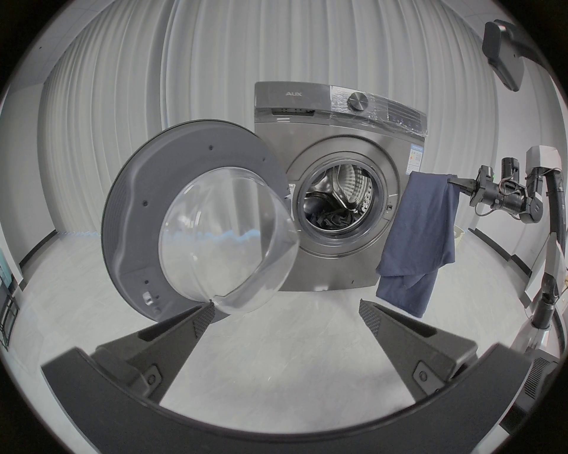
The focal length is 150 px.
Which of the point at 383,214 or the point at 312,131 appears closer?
the point at 312,131

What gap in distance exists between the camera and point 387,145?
40.4cm

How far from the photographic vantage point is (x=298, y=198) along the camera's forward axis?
503 millimetres

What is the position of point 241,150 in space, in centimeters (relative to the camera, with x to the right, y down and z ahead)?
(-8.0, -14.1, 26.4)

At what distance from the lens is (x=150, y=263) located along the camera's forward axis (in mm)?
180

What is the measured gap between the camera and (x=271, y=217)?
0.350m

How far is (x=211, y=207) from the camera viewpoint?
0.240 meters

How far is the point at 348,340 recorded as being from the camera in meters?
0.509

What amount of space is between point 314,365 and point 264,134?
79.1 centimetres

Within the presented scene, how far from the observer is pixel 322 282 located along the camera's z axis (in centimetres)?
69.4

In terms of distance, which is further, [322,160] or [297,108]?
[322,160]

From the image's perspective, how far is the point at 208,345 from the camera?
0.475m

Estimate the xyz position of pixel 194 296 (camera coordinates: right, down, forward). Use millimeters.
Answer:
(-171, 134, 254)

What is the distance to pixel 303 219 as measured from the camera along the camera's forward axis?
21.39 inches

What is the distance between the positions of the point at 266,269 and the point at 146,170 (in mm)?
341

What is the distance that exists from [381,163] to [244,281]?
1.856 ft

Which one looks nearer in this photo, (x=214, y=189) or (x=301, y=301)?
(x=214, y=189)

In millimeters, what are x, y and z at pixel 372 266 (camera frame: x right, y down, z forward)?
(417, 191, 654)

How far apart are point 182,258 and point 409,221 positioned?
0.517m

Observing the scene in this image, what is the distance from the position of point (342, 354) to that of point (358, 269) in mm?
373

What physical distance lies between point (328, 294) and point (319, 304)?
0.084 m

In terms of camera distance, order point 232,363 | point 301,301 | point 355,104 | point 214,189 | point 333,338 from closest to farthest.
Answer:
1. point 214,189
2. point 355,104
3. point 232,363
4. point 333,338
5. point 301,301

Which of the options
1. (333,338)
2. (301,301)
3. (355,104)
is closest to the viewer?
(355,104)
